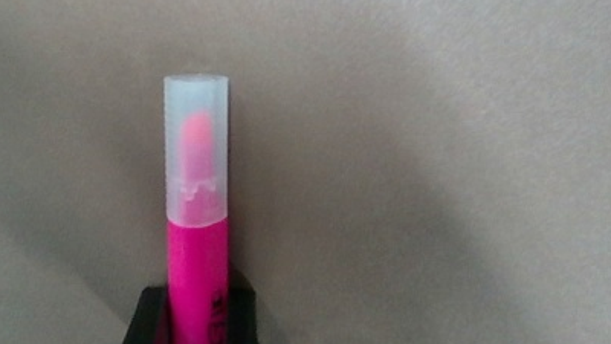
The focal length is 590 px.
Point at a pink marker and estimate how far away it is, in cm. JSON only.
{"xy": [196, 98], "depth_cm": 13.5}
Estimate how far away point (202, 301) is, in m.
0.142
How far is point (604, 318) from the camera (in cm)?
14.3
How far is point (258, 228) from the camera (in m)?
0.152
